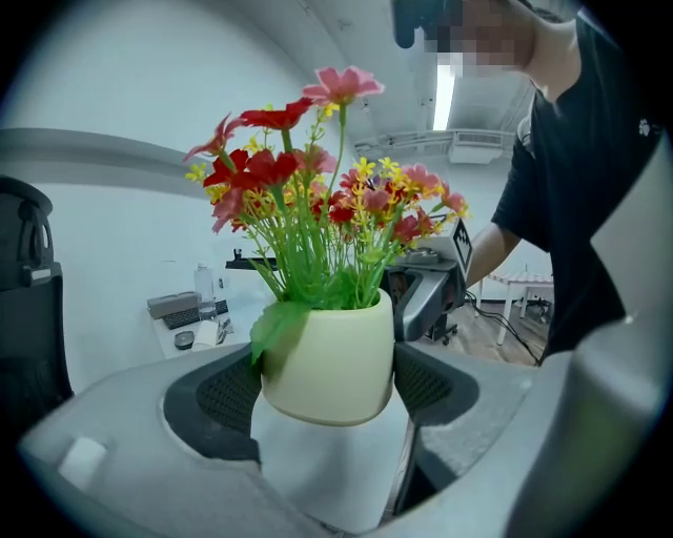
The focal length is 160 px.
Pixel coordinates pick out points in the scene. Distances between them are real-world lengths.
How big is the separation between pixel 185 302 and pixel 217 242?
0.397 metres

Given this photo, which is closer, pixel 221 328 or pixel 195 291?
pixel 221 328

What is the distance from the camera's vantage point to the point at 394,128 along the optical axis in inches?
89.48

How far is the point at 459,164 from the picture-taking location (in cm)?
244.8

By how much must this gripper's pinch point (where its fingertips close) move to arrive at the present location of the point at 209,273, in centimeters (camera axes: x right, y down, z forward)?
(-42.0, -2.3, 34.7)

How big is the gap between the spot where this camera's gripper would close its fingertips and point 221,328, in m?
0.555

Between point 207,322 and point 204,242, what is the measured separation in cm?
51.2

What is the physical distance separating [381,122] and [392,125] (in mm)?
231

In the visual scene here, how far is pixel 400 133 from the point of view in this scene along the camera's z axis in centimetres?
209.6

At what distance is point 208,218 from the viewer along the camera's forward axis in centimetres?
74.4

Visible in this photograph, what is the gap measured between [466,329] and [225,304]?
2507 mm

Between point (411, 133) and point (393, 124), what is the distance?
0.385 metres

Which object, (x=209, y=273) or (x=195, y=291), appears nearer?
(x=209, y=273)

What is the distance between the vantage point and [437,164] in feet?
8.679

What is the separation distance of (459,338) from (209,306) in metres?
2.227

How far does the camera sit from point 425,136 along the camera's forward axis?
2.226m

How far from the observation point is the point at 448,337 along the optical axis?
4.753ft

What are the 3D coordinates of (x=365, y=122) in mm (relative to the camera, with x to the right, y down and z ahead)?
(527, -2279, 2005)

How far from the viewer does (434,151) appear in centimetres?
261.2

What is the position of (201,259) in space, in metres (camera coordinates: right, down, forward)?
(-0.711, -0.032, 0.721)

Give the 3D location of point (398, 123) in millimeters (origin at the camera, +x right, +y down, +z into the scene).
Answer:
(1157, -2501, 2130)

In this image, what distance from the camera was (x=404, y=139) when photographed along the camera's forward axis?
241.0cm
